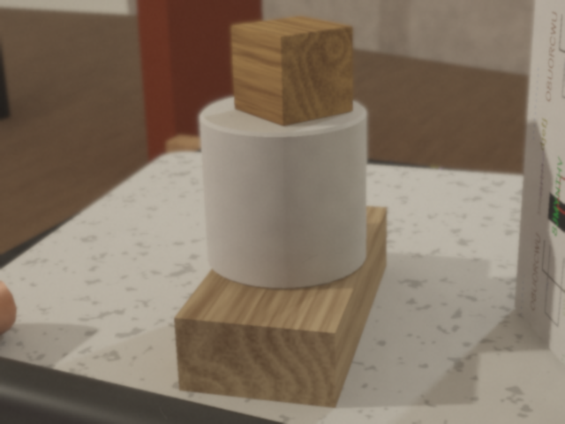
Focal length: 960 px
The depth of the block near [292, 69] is 0.335 m.
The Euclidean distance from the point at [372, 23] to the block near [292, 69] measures 4.103 m.
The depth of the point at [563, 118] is 0.339 m.
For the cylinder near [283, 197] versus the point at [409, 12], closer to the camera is the cylinder near [283, 197].
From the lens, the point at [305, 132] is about 0.335 m away.
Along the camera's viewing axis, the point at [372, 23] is 4.339 m out.
